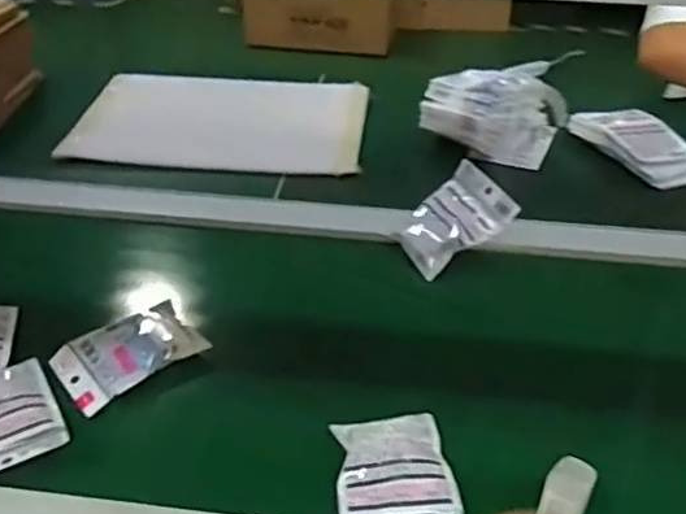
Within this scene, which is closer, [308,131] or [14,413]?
[14,413]

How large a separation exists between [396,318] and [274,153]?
29.6 cm

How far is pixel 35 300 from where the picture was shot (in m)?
0.793

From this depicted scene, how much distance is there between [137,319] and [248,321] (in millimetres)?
115

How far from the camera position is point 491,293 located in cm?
85.1

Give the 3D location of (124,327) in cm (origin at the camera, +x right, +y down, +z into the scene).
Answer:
(-21.8, 7.1, 73.5)

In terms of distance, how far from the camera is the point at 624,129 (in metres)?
1.023

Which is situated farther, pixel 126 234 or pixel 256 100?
pixel 256 100

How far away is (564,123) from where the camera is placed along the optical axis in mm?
1078

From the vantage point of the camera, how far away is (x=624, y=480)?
847mm

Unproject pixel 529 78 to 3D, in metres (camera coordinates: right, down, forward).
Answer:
(0.254, -0.243, 1.019)

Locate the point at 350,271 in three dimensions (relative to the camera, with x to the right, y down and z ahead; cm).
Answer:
(0.8, 1.7, 82.5)

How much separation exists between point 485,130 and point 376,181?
0.164m

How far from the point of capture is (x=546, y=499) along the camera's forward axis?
1.889 feet

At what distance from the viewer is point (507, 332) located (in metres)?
0.844

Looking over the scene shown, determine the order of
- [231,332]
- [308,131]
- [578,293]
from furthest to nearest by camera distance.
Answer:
[308,131] > [578,293] > [231,332]

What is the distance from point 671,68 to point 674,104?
0.134 metres

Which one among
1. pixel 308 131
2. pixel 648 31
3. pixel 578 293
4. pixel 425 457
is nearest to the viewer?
pixel 425 457

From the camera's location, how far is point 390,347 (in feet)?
2.721

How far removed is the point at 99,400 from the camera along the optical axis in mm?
670

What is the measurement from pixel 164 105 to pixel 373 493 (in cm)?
63.8

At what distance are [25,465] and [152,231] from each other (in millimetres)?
294
